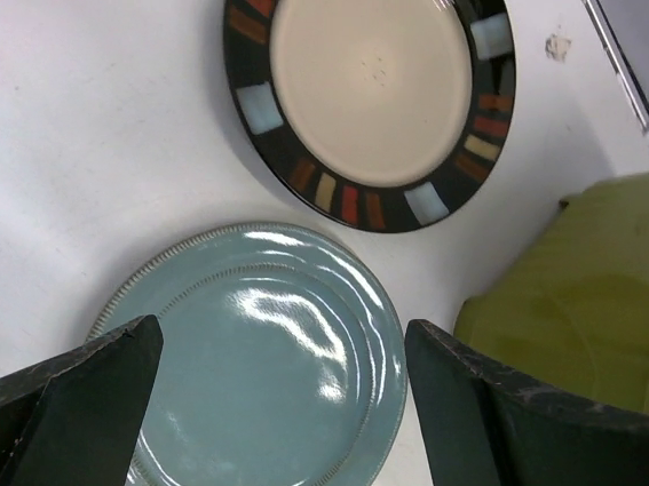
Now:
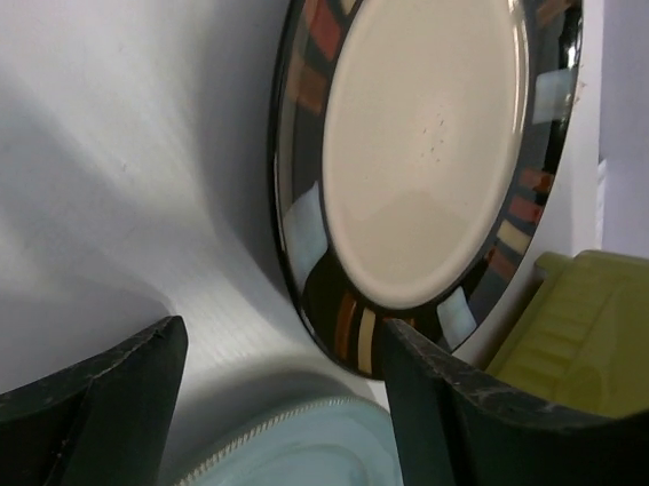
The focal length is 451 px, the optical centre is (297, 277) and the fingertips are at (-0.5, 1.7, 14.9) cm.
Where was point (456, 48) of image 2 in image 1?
[378, 10]
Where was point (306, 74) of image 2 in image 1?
[244, 19]
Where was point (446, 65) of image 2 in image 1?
[372, 21]
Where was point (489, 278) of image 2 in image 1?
[460, 178]
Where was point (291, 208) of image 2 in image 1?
[244, 88]
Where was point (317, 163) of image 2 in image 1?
[265, 71]
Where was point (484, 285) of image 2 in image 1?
[455, 182]
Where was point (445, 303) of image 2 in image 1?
[415, 191]
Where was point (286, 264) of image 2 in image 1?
[243, 118]
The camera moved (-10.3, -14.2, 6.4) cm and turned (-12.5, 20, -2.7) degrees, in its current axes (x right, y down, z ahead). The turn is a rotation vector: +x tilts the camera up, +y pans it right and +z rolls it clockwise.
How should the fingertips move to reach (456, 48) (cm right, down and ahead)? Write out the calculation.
Same point in image 1: (378, 10)
Lens distortion: small
Corrected for the turn = (378, 10) rotated by (12.5, -20, 2.7) degrees = (236, -142)
Parallax in x = 236 - 456 = -220 px
Pixels from centre = 236 - 297 = -61 px
Depth = (focal length * move right - pixels from centre * move ahead) / parallax = (451 * (-10.3) - (-61) * 6.4) / (-220) = (-4645.3 - (-390.4)) / (-220) = -4254.9 / (-220) = 19.3 cm
Right of the camera ≈ 6.9 cm
Down from the camera ≈ -9.9 cm
From the fingertips = (right, down, depth) - fingertips = (6.9, -9.9, 19.3) - (-0.5, 1.7, 14.9) = (7.4, -11.6, 4.4) cm
Between the fingers? no
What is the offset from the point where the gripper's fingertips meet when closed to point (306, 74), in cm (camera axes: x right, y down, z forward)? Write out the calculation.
Same point in image 1: (244, 19)
Lens distortion: small
Corrected for the turn = (244, 19) rotated by (12.5, -20, 2.7) degrees = (61, -186)
Parallax in y = -186 - 74 = -260 px
Pixels from centre = -186 - 277 = -463 px
Depth = (focal length * move down - pixels from centre * move ahead) / parallax = (451 * (-14.2) - (-463) * 6.4) / (-260) = (-6404.2 - (-2963.2)) / (-260) = -3441 / (-260) = 13.2 cm
Right of the camera = (x - centre x) * depth / focal length = (306 - 297) * 13.2 / 451 = 0.3 cm
Down from the camera = (y - centre y) * depth / focal length = (74 - 277) * 13.2 / 451 = -5.9 cm
From the fingertips = (right, down, depth) - fingertips = (0.3, -5.9, 13.2) - (-0.5, 1.7, 14.9) = (0.8, -7.6, -1.7) cm
Between the fingers? no
